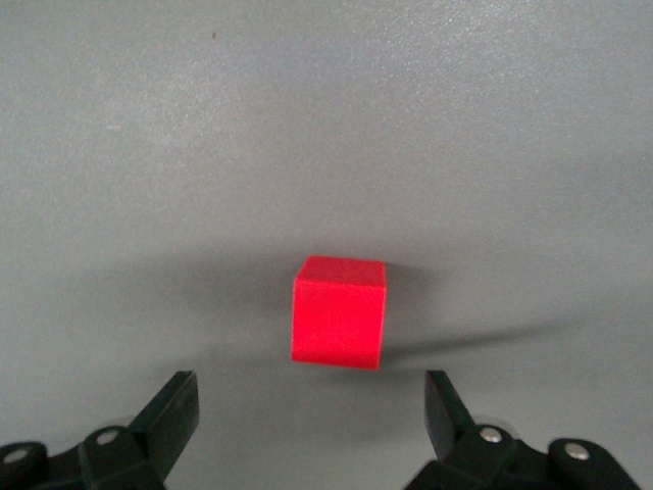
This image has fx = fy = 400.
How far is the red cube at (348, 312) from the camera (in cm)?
14.8
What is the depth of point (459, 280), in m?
0.176
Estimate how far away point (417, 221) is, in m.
0.172
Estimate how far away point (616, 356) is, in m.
0.176
